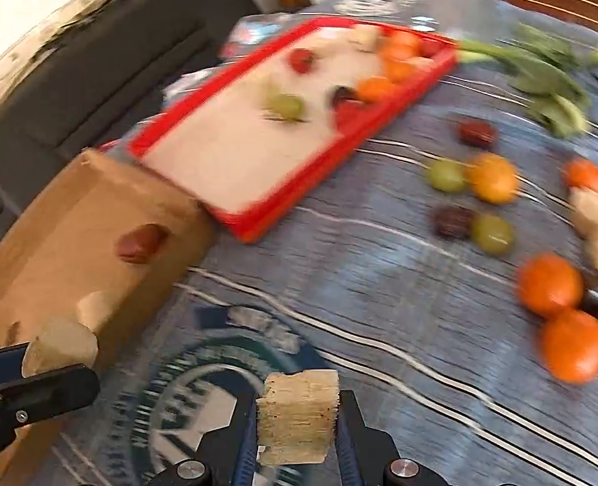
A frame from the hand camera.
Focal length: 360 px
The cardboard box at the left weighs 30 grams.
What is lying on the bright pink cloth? The cloth is blue-grey, not pink.
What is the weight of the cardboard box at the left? 30 grams
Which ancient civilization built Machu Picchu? The Inca civilization built Machu Picchu.
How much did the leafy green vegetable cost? The photo can't show what it cost.
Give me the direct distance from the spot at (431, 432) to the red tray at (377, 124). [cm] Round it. around 22 centimetres
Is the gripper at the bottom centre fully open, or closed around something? Closed around something
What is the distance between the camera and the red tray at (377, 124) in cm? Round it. around 27 centimetres
